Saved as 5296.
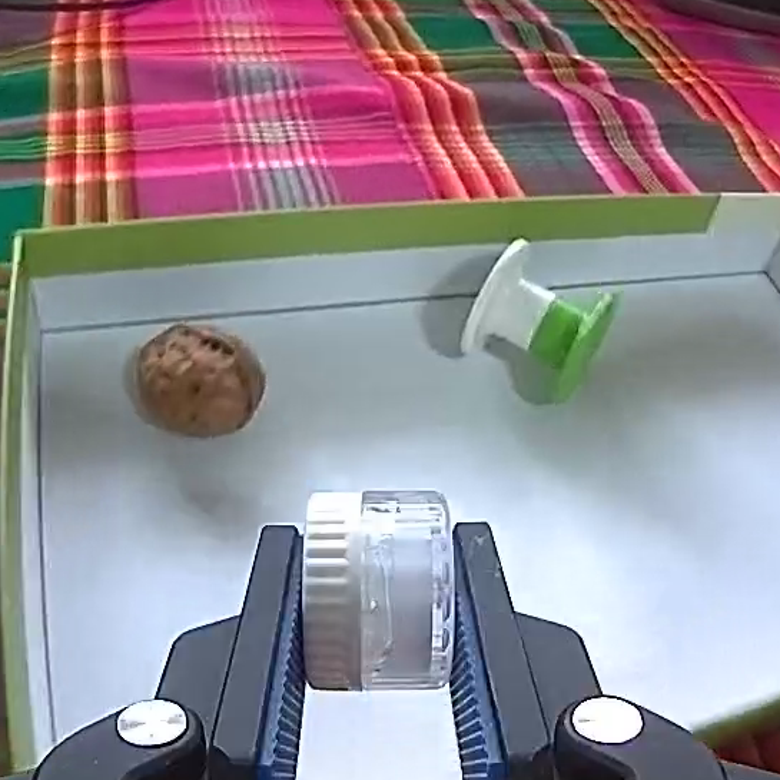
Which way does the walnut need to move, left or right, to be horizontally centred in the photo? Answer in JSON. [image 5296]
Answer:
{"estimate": "right"}
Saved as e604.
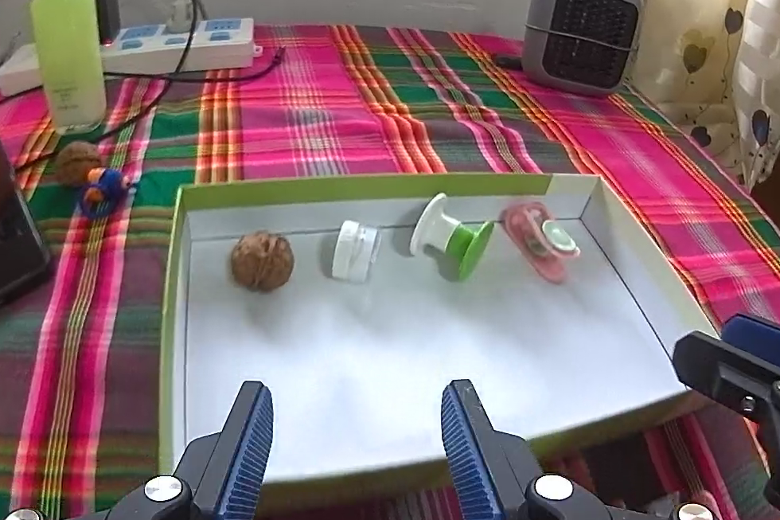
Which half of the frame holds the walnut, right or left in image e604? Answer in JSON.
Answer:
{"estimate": "left"}
